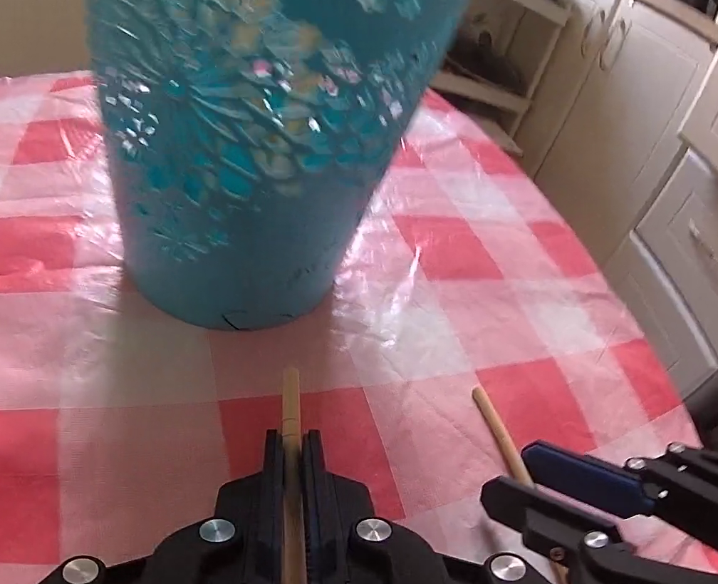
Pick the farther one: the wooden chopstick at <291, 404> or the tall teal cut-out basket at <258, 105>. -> It's the wooden chopstick.
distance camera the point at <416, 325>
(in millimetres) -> Estimated at 203 mm.
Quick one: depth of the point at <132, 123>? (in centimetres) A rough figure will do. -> Looks like 10 cm.
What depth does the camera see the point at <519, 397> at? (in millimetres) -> Roughly 193 mm.
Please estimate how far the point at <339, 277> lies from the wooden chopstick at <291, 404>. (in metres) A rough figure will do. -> 0.08 m
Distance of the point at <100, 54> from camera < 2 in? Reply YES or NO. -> NO
